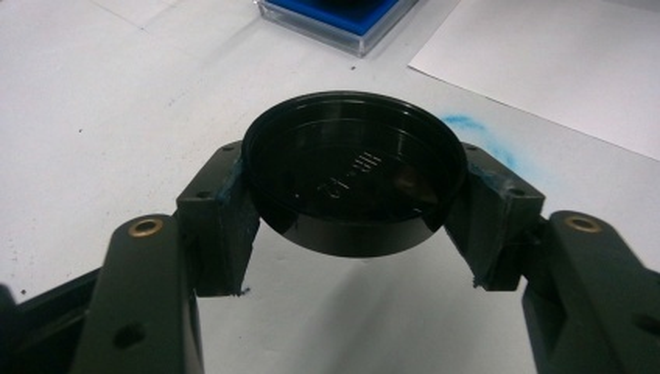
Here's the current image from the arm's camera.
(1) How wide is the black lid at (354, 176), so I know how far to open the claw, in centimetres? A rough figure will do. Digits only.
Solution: 6
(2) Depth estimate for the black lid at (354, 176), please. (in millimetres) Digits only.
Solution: 105
